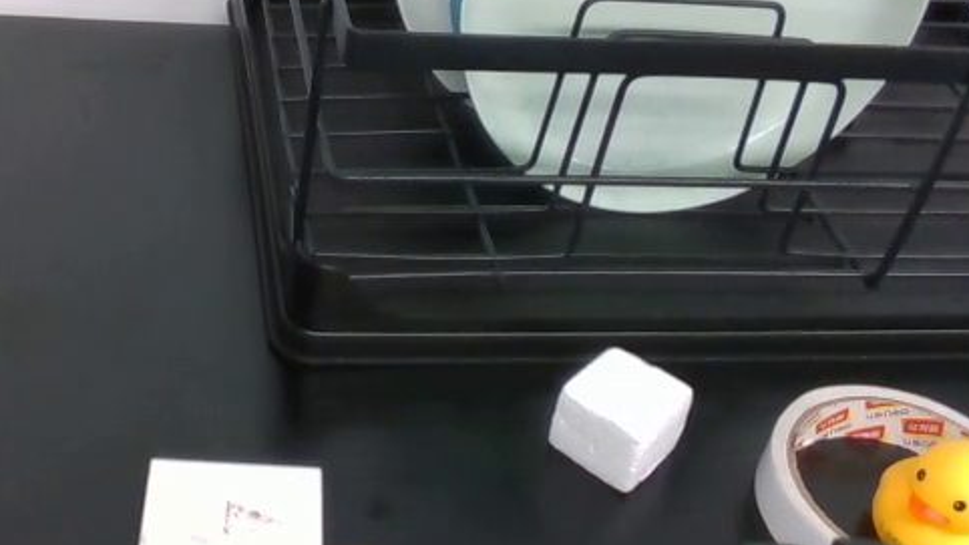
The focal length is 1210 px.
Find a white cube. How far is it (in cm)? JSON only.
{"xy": [622, 413], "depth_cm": 40.7}
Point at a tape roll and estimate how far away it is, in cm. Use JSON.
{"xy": [877, 413], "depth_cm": 44.3}
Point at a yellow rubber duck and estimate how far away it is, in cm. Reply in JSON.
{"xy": [935, 497], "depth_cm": 38.6}
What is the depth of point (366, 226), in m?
0.49
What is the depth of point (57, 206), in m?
0.51
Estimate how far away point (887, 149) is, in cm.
59.6
